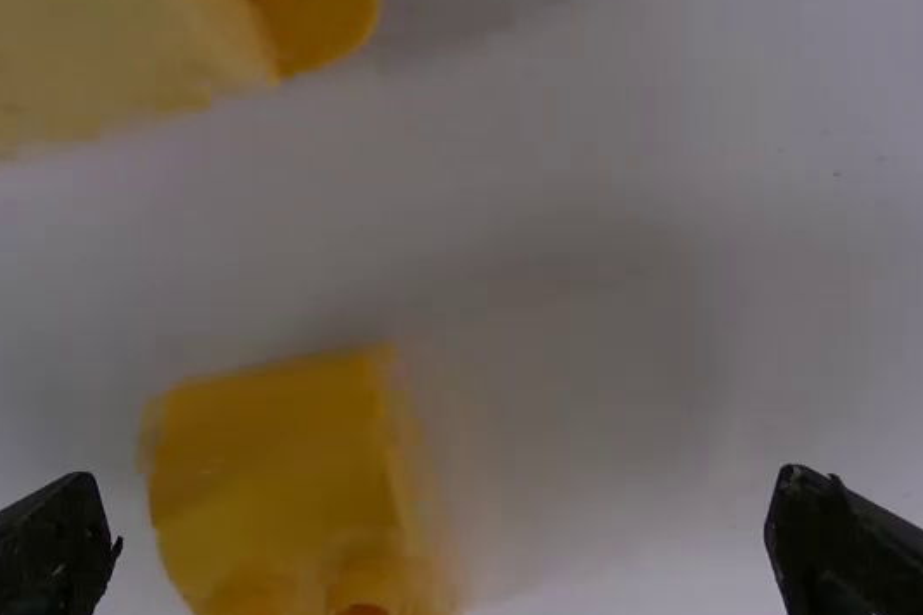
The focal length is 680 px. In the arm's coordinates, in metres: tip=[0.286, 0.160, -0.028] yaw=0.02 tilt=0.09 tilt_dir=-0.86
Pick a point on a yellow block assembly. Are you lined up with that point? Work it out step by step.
Yellow block assembly: pixel (303, 553)
Where the gripper would land: (437, 485)
Offset right in the picture ≈ -0.018 m
Offset up in the picture ≈ 0.005 m (measured parallel to the ground, though from here the point appears below the landing spot)
Picture right, in the arm's axes = (cos(yaw), sin(yaw)) = (cos(0.02), sin(0.02)) = (1.000, 0.020)
Picture up, in the arm's axes = (-sin(yaw), cos(yaw)) = (-0.020, 1.000)
Move = offset right × picture right + offset up × picture up = -0.018 × (1.000, 0.020) + 0.005 × (-0.020, 1.000) = (-0.018, 0.005) m
Target = tip + move = (0.286, 0.160) + (-0.018, 0.005) = (0.268, 0.165) m
Distance to move = √((-0.018)² + 0.005²) = 0.019 m
Lined up (within 0.02 m)? 0.019 < 0.02, so yes
